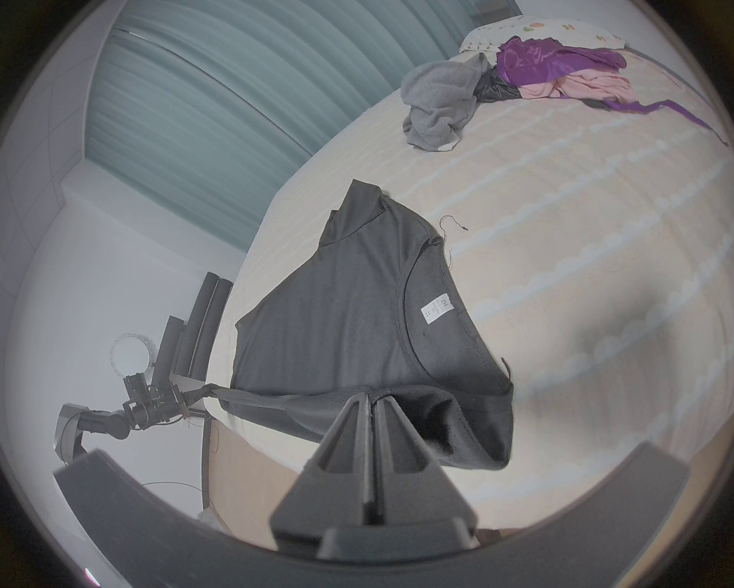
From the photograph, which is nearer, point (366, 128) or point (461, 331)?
point (461, 331)

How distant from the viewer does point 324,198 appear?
54.0 cm

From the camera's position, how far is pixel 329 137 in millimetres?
1227

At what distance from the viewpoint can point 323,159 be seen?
839mm

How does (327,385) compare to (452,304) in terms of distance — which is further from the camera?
(327,385)

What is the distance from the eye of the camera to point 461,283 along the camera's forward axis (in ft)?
0.630

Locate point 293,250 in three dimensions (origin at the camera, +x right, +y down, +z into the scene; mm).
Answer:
(-200, -119, 518)

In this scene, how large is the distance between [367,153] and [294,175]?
0.933 meters

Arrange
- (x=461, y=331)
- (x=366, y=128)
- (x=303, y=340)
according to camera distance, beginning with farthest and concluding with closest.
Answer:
(x=366, y=128) → (x=303, y=340) → (x=461, y=331)

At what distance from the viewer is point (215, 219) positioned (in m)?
1.876

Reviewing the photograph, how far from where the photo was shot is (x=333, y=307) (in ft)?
0.970

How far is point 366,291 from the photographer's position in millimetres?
266

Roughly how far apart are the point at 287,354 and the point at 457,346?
0.282 meters

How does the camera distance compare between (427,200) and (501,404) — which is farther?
(427,200)

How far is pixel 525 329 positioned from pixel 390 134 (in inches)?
22.95

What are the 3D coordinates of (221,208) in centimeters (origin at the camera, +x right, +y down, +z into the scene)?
(-158.0, -92.4, 176.0)

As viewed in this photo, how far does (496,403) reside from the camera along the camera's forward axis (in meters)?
0.126

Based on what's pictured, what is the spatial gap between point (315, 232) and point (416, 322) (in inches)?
14.54

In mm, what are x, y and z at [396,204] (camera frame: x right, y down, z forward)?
(46, -137, 287)

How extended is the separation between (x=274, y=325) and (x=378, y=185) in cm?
36.8

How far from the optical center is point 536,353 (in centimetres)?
12.4

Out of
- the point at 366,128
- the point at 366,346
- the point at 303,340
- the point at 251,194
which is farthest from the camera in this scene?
the point at 251,194

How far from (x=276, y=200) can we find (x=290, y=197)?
39.4 cm
